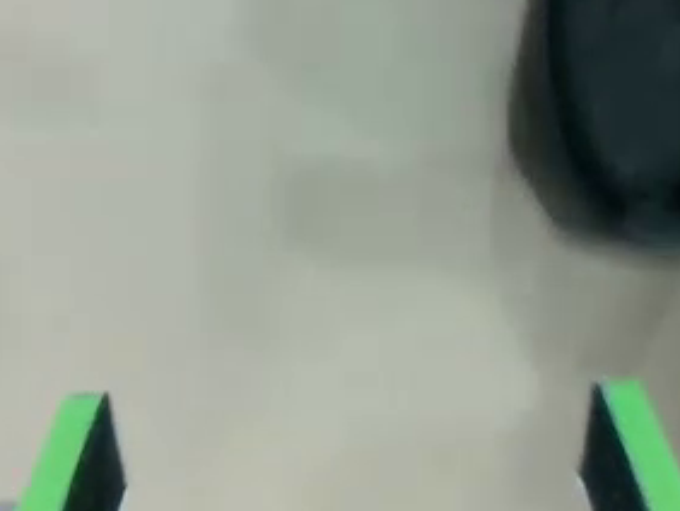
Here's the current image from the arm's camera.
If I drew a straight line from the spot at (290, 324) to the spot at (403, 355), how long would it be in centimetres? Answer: 4.1 cm
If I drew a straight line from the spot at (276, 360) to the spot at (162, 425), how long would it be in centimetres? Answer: 5.4 cm
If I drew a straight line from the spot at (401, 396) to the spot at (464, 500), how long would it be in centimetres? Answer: 5.2 cm
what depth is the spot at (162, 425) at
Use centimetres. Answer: 32.6 cm
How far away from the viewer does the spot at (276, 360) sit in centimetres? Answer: 31.2 cm
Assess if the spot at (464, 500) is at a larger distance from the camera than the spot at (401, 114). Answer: yes
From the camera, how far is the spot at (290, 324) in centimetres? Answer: 30.6 cm
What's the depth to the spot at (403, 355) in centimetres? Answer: 30.7 cm
